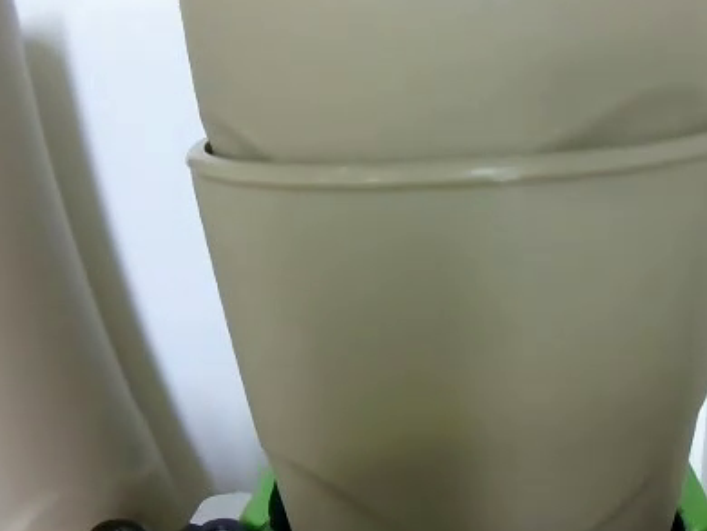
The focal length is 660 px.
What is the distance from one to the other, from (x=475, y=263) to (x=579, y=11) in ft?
0.08

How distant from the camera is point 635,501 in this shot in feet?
0.26

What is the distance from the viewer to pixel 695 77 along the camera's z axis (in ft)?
0.20

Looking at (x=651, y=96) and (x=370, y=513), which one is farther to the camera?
(x=370, y=513)

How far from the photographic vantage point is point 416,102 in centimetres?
5.7

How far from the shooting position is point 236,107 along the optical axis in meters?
0.07

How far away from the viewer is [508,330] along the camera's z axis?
0.06 m

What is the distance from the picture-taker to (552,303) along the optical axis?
0.06 m

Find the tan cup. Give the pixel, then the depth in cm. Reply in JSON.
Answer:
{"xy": [463, 372], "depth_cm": 6.6}

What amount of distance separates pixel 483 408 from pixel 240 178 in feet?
0.12

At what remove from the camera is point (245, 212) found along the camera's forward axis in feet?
0.22

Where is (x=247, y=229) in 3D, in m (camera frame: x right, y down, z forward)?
(-0.011, -0.004, 0.069)

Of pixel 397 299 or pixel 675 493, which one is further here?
pixel 675 493

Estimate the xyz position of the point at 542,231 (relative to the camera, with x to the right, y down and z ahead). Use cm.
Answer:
(1.8, -0.3, 5.8)

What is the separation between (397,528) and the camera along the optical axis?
8.0cm

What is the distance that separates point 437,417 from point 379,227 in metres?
0.02
